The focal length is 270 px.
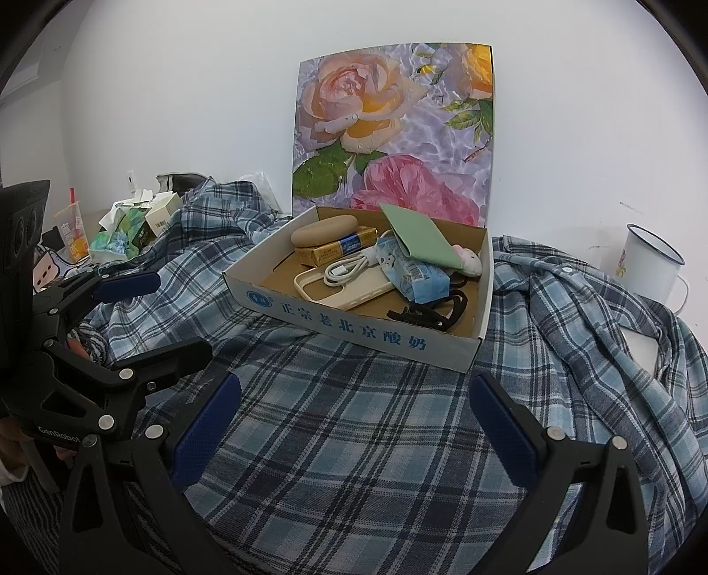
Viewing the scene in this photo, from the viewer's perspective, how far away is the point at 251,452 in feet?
0.474

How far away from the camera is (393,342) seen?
0.196 meters

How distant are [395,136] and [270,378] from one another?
318 mm

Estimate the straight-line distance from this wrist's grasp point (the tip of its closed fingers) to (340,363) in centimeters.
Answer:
7.7

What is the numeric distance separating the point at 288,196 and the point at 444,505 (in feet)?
1.731

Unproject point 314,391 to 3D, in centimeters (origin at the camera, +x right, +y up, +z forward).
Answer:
(-2.7, -6.8, 18.5)

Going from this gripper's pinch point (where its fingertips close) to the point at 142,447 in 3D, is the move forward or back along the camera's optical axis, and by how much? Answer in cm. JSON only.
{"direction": "back", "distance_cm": 8.0}

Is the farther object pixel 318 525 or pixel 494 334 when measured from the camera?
pixel 494 334

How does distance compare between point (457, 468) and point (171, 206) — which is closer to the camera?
point (457, 468)

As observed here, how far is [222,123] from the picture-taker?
0.448 m

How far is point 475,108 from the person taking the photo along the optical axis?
248 mm

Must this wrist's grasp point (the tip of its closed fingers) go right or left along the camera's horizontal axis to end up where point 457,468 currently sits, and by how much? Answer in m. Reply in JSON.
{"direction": "right", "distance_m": 0.060}

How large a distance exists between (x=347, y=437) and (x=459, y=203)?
11.32 inches

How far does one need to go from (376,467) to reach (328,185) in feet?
1.194

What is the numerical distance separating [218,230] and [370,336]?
339mm

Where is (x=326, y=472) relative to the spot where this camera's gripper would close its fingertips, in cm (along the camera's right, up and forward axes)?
(-1.6, -6.7, 0.5)

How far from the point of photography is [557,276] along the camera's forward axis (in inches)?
8.39

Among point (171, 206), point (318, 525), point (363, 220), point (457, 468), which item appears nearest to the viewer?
point (318, 525)

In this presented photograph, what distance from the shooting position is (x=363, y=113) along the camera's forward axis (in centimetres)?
31.5

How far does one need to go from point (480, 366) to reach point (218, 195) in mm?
463

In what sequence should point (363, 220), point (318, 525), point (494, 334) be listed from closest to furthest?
point (318, 525)
point (494, 334)
point (363, 220)

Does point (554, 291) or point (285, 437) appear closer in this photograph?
point (285, 437)

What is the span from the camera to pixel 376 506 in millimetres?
115

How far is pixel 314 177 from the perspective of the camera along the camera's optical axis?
38.6cm

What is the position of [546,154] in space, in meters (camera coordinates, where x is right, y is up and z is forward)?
(0.274, 0.199, 0.272)

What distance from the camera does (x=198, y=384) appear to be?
0.190m

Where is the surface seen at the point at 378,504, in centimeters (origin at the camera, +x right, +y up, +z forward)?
(1.4, -11.3, 11.5)
